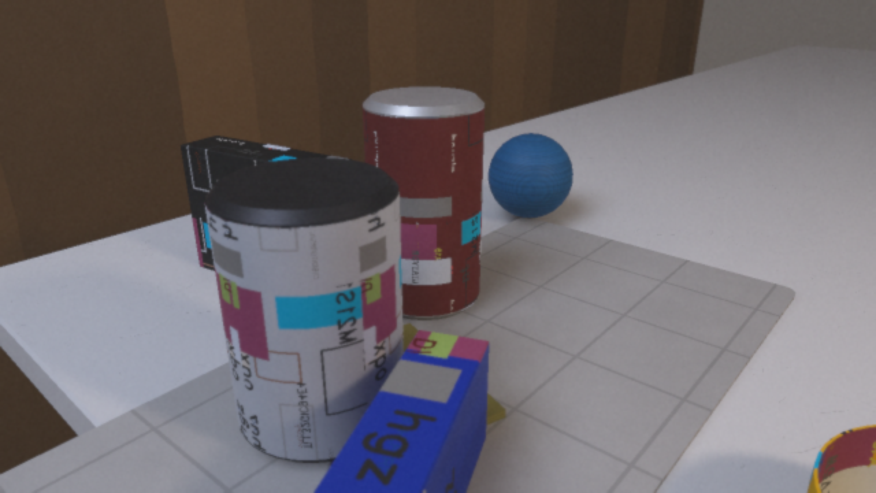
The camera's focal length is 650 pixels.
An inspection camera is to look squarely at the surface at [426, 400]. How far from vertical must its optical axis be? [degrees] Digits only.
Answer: 0
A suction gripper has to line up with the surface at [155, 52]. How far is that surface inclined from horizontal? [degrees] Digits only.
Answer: 90
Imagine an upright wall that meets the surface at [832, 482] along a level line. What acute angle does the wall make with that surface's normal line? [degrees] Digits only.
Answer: 86
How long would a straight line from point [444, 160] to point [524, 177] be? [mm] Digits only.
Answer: 162
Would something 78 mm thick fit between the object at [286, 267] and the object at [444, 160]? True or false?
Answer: False
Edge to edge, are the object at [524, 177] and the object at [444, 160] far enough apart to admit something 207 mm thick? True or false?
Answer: False
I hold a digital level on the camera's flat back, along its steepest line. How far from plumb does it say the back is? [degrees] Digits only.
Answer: 23
